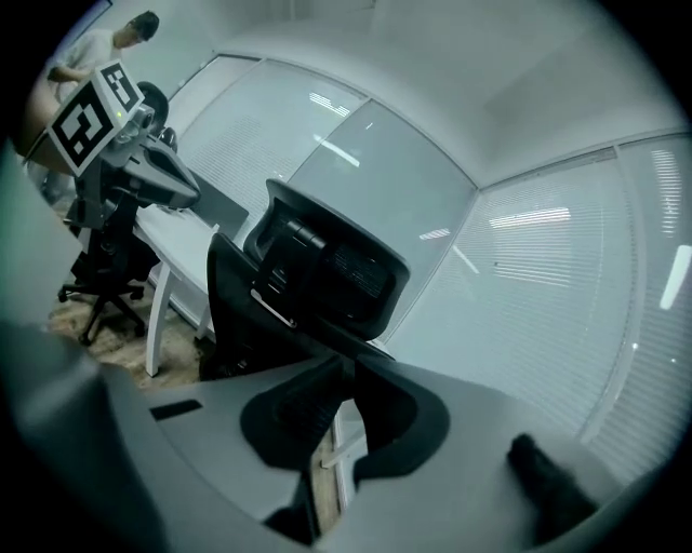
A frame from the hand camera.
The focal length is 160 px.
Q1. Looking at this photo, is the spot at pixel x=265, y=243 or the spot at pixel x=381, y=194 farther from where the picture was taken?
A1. Farther: the spot at pixel x=381, y=194

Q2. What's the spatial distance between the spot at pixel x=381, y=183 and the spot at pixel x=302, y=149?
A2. About 25.0 inches, straight-line.

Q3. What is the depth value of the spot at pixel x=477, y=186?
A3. About 47.7 inches from the camera.

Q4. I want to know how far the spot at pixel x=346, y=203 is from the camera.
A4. Looks like 42.5 inches.

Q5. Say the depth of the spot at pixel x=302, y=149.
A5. That's 39.4 inches.

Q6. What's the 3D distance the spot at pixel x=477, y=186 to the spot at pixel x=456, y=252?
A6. The distance is about 31.1 inches.

